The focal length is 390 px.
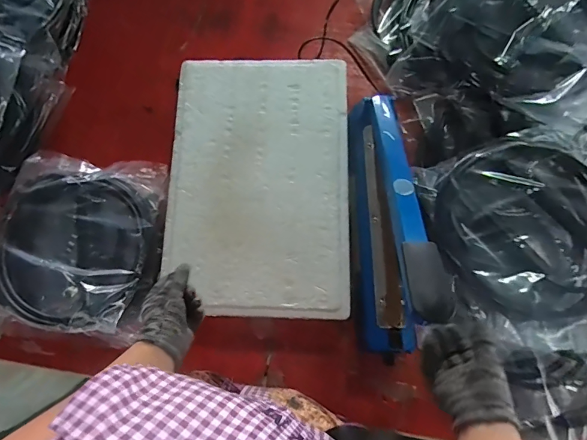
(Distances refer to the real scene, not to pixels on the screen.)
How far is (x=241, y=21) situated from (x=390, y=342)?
2.074ft

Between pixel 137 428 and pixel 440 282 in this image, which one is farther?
pixel 440 282

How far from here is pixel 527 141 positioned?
0.602 m

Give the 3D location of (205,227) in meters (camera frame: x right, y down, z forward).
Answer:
(-0.137, 0.012, 0.598)

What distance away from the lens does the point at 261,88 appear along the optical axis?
660 mm

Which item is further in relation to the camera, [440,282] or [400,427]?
[400,427]

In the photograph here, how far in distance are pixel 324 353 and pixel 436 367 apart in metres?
0.173

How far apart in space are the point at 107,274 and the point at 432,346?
46.5 cm

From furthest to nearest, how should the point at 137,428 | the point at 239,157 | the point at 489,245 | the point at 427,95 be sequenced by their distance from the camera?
the point at 427,95 > the point at 239,157 > the point at 489,245 > the point at 137,428

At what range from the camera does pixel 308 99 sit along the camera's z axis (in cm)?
65.9

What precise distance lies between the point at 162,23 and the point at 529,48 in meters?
0.647

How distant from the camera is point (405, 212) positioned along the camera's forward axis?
0.466 m

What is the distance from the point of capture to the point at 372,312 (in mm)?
569

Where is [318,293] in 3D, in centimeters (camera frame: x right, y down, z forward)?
(3.5, 10.7, 57.6)

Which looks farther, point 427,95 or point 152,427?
point 427,95

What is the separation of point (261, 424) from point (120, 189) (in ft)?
1.622

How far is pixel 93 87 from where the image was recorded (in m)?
0.731

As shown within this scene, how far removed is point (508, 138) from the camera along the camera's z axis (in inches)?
24.18

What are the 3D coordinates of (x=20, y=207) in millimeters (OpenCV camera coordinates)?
(-432, -19, 586)

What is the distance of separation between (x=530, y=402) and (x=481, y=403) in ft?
0.602

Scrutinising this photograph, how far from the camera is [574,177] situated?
1.931 feet

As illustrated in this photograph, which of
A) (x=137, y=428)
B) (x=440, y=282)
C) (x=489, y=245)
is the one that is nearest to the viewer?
(x=137, y=428)

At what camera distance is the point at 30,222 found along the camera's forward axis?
0.591m
